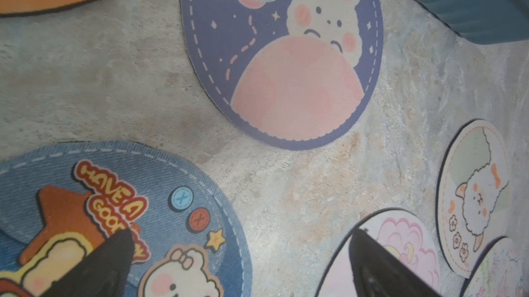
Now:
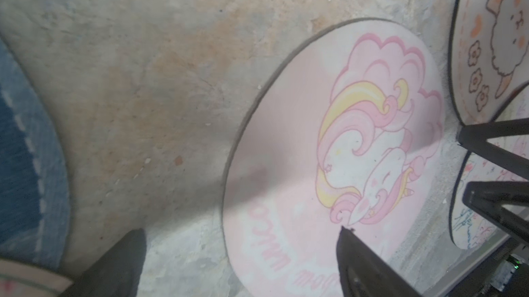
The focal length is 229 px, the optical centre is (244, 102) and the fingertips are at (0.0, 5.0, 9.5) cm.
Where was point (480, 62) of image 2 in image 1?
[458, 228]
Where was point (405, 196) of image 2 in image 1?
out of view
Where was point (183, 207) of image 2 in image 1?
out of view
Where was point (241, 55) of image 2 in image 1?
[327, 234]
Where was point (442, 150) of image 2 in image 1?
[441, 290]
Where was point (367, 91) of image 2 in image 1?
[390, 251]
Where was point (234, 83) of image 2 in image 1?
[322, 249]
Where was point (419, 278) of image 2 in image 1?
out of view
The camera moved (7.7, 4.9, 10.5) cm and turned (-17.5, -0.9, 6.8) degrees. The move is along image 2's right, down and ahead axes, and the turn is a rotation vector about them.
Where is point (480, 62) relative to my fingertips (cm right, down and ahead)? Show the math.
Same point in image 1: (458, 228)
Lens distortion: small, but non-square pixels can throw off triangulation
Estimated depth: about 17.4 cm
Right of the camera: about 18.0 cm
Down from the camera: about -2.9 cm
Offset = (right, down, depth) - fingertips = (18.0, -2.9, 17.4) - (0.0, 5.0, 9.5) = (18.0, -7.9, 7.9) cm
Is that point where the fingertips would close? no
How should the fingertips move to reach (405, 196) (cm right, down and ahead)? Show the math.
Same point in image 1: out of view, so can't triangulate
Estimated depth: about 17.3 cm
Right of the camera: about 12.2 cm
Down from the camera: about 6.7 cm
Offset = (right, down, depth) - fingertips = (12.2, 6.7, 17.3) - (0.0, 5.0, 9.5) = (12.2, 1.7, 7.8) cm
Is that point where the fingertips would close? no
